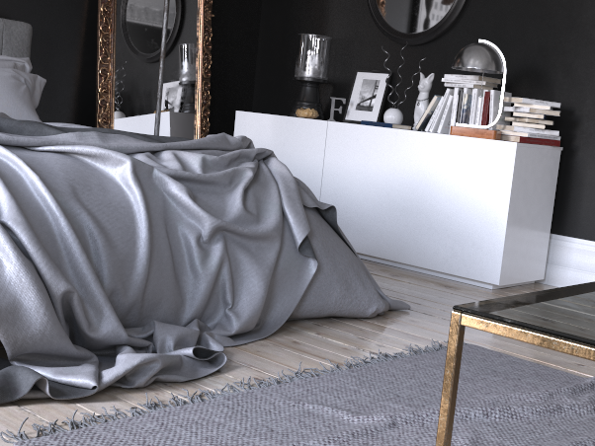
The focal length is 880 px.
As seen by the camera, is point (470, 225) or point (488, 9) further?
point (488, 9)

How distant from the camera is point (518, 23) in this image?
564cm

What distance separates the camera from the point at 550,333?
5.25ft

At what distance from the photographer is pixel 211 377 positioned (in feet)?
9.85

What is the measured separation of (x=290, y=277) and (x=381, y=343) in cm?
48

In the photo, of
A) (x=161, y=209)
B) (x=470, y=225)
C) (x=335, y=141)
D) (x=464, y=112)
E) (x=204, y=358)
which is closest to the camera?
(x=204, y=358)

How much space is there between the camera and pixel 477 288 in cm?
513

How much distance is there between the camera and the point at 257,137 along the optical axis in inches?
253

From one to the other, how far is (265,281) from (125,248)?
25.0 inches

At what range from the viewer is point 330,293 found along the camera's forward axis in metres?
3.91

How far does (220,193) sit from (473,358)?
125cm

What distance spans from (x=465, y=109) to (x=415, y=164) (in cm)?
49

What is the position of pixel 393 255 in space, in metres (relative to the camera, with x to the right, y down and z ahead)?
(0.62, 0.21, 5.57)

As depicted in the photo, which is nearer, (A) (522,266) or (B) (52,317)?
(B) (52,317)

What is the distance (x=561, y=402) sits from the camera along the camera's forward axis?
3.02 m

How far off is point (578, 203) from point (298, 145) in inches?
76.9

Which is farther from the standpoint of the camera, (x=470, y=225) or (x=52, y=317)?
(x=470, y=225)

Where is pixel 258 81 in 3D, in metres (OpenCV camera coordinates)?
(-0.32, -1.18, 7.34)

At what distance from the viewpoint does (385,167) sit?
18.4ft

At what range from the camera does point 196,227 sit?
3501 millimetres

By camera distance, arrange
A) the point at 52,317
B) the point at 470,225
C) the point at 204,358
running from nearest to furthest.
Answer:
the point at 52,317 → the point at 204,358 → the point at 470,225

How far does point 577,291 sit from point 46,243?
1772mm

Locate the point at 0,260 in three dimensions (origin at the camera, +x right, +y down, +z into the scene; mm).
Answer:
(-922, 119, 2831)
